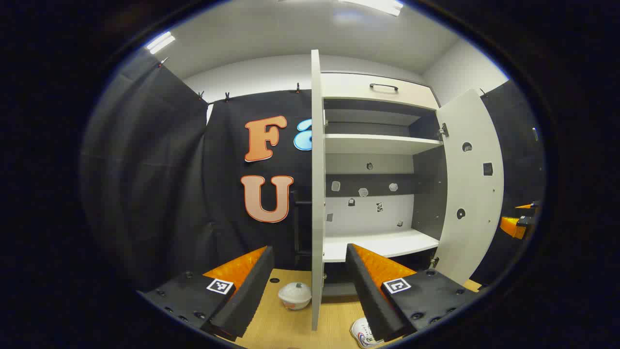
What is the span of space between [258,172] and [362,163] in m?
0.542

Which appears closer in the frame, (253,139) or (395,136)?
(395,136)

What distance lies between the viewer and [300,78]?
3.213 ft

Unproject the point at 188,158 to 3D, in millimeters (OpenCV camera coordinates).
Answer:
(-648, -111, 639)

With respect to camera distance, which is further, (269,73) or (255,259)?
(269,73)

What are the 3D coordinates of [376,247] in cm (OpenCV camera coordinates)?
(22.7, 27.3, 44.1)

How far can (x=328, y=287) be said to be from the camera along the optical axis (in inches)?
17.96

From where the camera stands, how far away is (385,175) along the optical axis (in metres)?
0.643

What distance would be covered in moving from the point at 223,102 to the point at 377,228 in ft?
4.270

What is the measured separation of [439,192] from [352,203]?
0.380 metres

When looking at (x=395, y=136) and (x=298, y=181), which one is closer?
(x=395, y=136)

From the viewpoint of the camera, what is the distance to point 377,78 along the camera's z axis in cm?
46.7

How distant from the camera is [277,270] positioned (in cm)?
73.1

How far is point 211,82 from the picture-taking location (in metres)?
0.977

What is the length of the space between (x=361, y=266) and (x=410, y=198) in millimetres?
678

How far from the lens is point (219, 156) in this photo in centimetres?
79.7

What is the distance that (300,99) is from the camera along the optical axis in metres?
0.896
